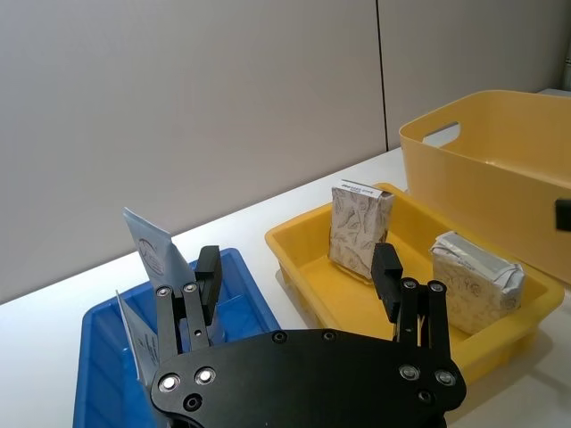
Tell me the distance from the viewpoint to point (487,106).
About 53.5 cm from the camera.
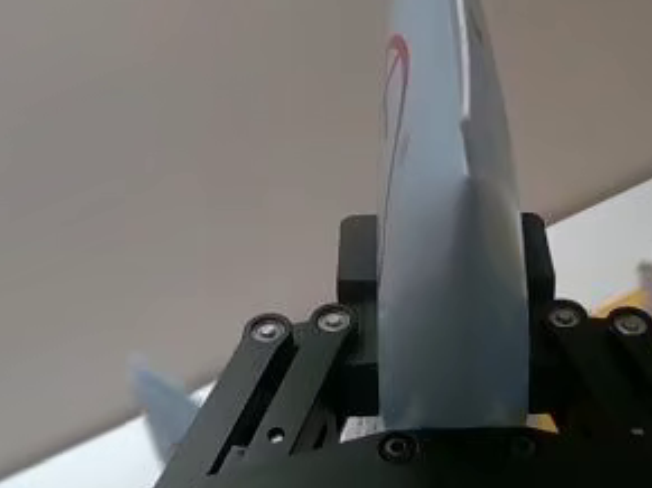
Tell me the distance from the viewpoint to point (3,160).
About 49.4 cm from the camera.
